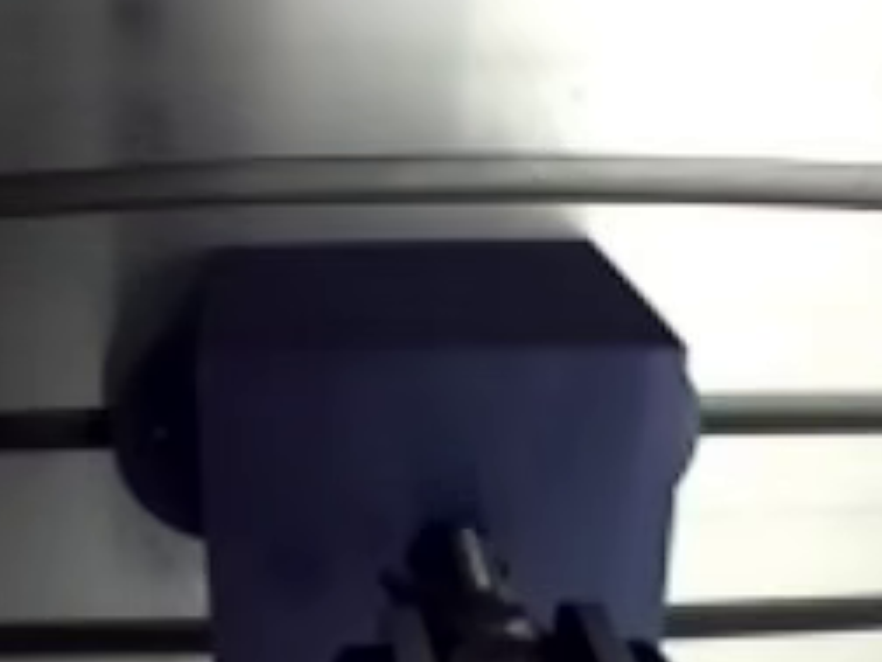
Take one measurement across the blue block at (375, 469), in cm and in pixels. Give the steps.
True size ≈ 8.0 cm
Edges: (194, 535), (685, 359)
Size in pixels = √((685 − 194)² + (535 − 359)²) = 522 px
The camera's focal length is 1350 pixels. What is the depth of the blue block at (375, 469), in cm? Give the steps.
Distance from the camera = focal length × true size / size in pixels = 1350 × 8.0 / 522 = 20.7 cm
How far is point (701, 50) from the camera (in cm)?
23.9
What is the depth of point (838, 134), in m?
0.244
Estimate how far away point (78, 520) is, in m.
0.287
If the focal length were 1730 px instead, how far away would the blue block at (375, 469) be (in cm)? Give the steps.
Distance from the camera = focal length × true size / size in pixels = 1730 × 8.0 / 522 = 26.5 cm
